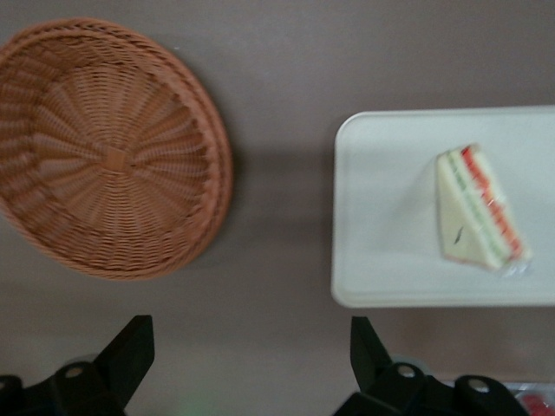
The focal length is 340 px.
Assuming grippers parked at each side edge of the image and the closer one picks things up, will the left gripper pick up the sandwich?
no

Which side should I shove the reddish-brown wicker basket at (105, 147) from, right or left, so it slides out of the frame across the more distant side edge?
left

